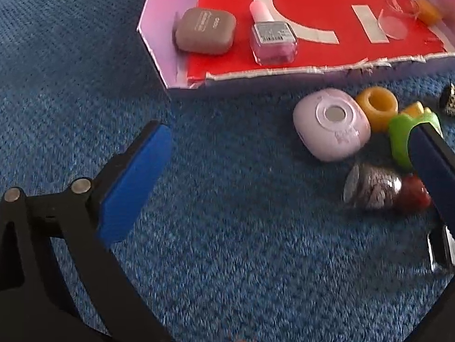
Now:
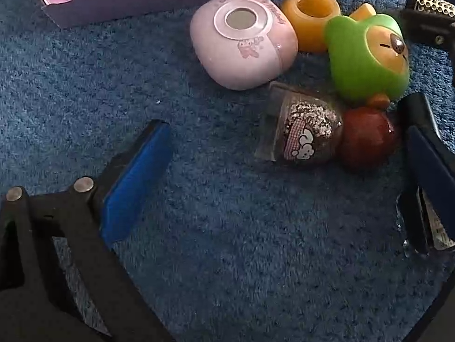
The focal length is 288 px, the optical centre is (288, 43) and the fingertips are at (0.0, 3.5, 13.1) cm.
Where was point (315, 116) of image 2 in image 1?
[386, 182]
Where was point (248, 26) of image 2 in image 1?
[340, 120]
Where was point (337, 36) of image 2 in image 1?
[398, 128]
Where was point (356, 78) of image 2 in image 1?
[410, 156]
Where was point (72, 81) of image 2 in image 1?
[193, 149]
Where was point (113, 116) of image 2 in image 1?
[236, 179]
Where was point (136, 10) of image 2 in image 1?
[240, 93]
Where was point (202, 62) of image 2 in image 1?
[305, 143]
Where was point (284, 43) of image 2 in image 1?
[363, 131]
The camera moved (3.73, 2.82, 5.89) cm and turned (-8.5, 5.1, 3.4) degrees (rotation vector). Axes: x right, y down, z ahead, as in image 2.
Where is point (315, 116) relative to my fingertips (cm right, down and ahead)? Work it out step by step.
In image 1: (386, 182)
Lens distortion: too large to triangulate
Depth by eye ~ 10.0 cm
Right of the camera = (x - centre x) * depth / focal length = (315 - 288) * 10.0 / 288 = 0.9 cm
Down from the camera = (y - centre y) * depth / focal length = (116 - 43) * 10.0 / 288 = 2.5 cm
From the fingertips = (right, down, depth) - fingertips = (0.9, 2.5, 10.0) - (0.0, 3.5, 13.1) = (0.9, -1.0, -3.1) cm
If I closed now, would that point be between the fingertips? maybe
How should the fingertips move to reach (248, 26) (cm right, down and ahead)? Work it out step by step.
In image 1: (340, 120)
Lens distortion: small
Corrected for the turn = (340, 120) rotated by (8.5, -5.1, -3.4) degrees = (316, 73)
Shift in x = 316 - 248 = 68 px
Pixels from centre = 316 - 288 = 28 px
Depth = (focal length * move right - pixels from centre * move ahead) / shift = (288 * 3.73 - 28 * 5.89) / 68 = (1074.24 - 164.92) / 68 = 909.32 / 68 = 13.4 cm
Right of the camera = (x - centre x) * depth / focal length = (248 - 288) * 13.4 / 288 = -1.9 cm
Down from the camera = (y - centre y) * depth / focal length = (26 - 43) * 13.4 / 288 = -0.8 cm
From the fingertips = (right, down, depth) - fingertips = (-1.9, -0.8, 13.4) - (0.0, 3.5, 13.1) = (-1.9, -4.3, 0.3) cm
If I closed now, would that point be between the fingertips? no
